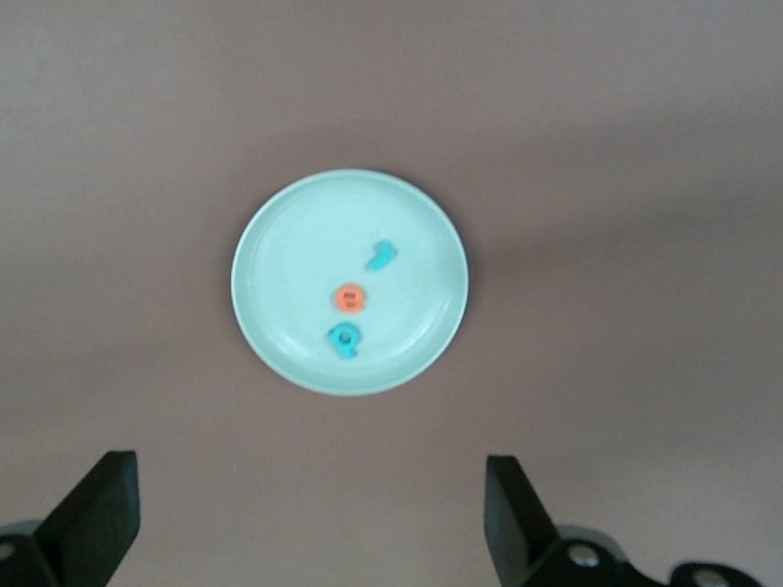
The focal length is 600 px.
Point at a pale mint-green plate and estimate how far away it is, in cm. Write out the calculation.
Location: (341, 227)
Edge pixels: (231, 282), (467, 282)
Apparent span = 467 - 231 = 236 px
True span ≈ 19.8 cm
Distance from the camera = focal length × true span / apparent span = 600 × 19.8 / 236 = 50.3 cm
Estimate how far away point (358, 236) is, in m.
0.51
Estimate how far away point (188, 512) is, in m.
0.59
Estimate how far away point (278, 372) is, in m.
0.52
